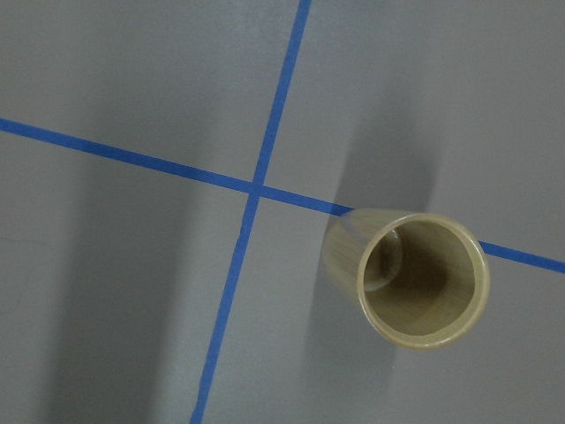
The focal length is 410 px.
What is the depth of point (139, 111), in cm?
34.7
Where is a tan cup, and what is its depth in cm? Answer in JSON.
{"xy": [412, 268], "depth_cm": 34.0}
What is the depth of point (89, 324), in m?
0.350
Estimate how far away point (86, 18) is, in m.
0.341
